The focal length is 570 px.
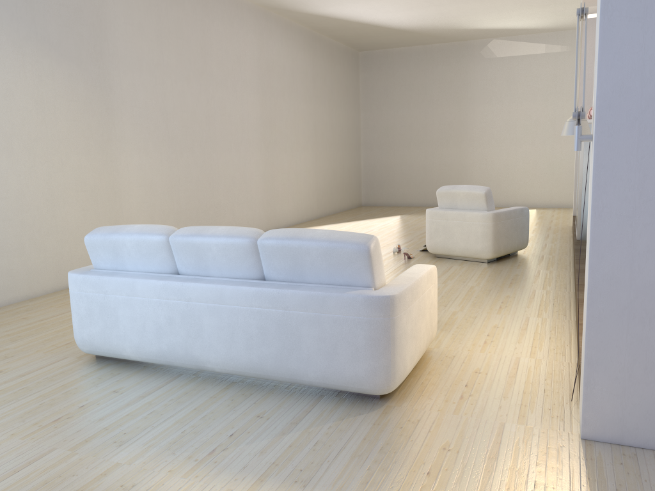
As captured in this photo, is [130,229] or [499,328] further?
[499,328]

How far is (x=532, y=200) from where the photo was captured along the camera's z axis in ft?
40.0

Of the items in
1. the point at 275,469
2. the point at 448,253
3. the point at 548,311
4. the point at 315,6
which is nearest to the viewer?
the point at 275,469

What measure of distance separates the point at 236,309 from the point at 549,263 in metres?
4.33

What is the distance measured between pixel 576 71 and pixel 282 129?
7623mm

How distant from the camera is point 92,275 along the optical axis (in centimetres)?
340

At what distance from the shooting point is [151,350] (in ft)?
10.9

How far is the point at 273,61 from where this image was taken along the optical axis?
30.8ft

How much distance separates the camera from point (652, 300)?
2.25 meters

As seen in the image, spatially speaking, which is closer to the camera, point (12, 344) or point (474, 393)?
point (474, 393)

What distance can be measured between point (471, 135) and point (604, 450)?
10812 mm

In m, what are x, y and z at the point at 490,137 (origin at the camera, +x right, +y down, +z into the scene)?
(3.55, -2.34, 12.31)

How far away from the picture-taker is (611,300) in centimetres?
231

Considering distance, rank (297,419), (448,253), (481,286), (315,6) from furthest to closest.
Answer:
(315,6) → (448,253) → (481,286) → (297,419)

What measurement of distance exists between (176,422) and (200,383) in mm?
465

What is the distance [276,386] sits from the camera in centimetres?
310

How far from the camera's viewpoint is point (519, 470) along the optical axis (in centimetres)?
222

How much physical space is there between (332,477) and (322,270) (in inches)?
41.4

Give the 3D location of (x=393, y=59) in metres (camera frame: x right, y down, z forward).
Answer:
(1.49, -4.21, 12.86)

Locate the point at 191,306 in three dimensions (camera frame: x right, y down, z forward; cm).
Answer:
(-75, 34, 314)

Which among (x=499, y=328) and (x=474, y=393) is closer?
(x=474, y=393)

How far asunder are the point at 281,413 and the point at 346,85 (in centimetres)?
1062

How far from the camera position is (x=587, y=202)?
661 centimetres
